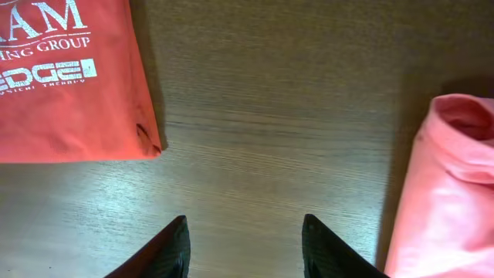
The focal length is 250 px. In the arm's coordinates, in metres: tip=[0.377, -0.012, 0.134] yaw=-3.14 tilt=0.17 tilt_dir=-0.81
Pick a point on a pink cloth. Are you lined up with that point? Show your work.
Pink cloth: at (441, 247)
Where the gripper would land: (265, 125)
Offset right in the picture ~ 0.164 m
Offset up in the picture ~ -0.101 m
Picture right, in the arm's axes = (cos(yaw), sin(yaw)) = (cos(-3.14), sin(-3.14)) = (-1.000, -0.002)
Picture up, in the arm's axes = (-sin(yaw), cos(yaw)) = (0.002, -1.000)
Move = offset right * picture right + offset up * picture up = 0.164 * (-1.000, -0.002) + (-0.101) * (0.002, -1.000) = (-0.164, 0.101) m
Target = tip + move = (0.377, -0.012) + (-0.164, 0.101) = (0.213, 0.089) m
Length of the move = sqrt((-0.164)**2 + 0.101**2) = 0.193 m
Lined up (within 0.02 m)? 0.193 >= 0.02, so no
